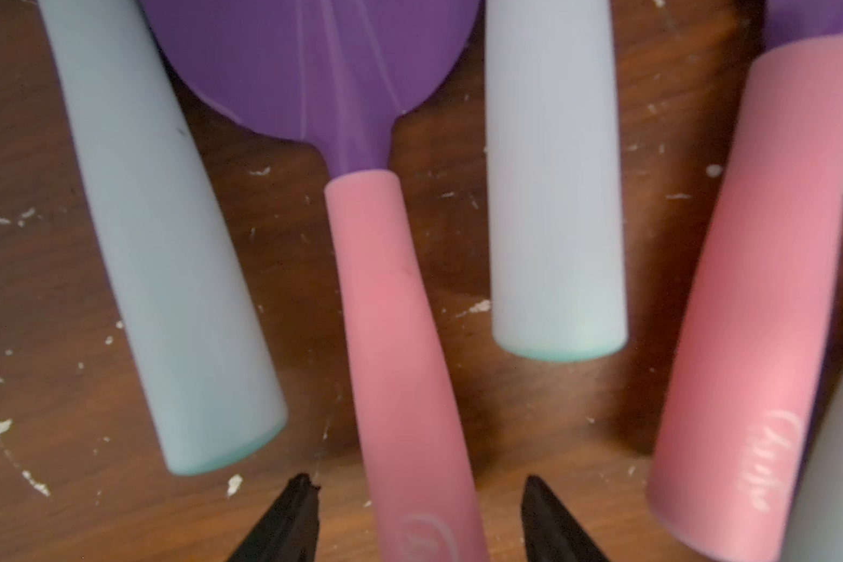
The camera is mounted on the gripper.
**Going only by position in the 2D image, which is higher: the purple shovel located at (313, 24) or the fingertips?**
the purple shovel located at (313, 24)

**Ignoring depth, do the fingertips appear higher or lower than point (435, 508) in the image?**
higher

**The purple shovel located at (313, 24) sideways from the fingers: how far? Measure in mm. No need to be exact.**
23 left

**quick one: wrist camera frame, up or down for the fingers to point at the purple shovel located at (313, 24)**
up

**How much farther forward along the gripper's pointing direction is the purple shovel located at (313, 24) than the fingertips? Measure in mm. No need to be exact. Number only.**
35

